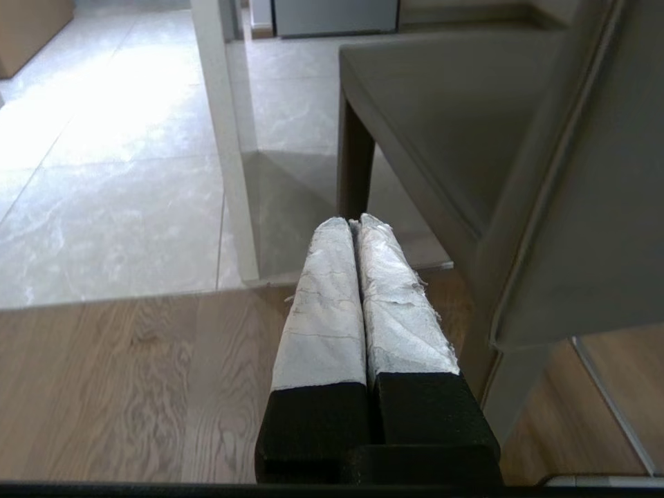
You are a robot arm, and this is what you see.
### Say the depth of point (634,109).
16.9 cm

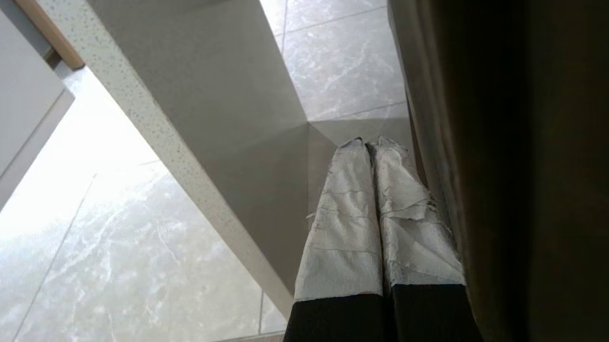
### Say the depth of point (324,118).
114.0 cm

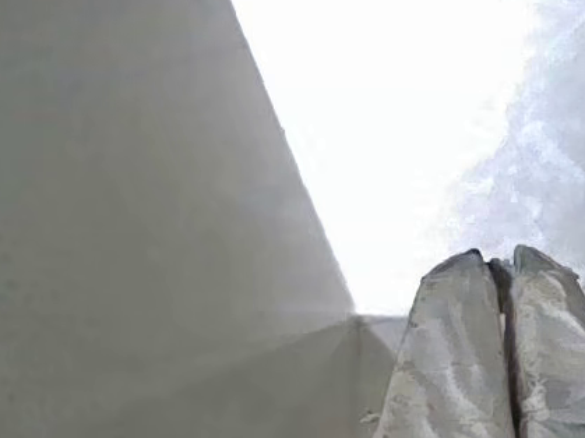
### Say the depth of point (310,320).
82.2 cm

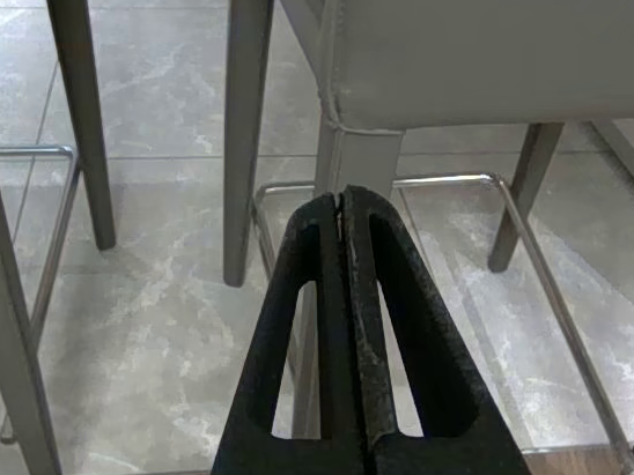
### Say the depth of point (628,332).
105.7 cm

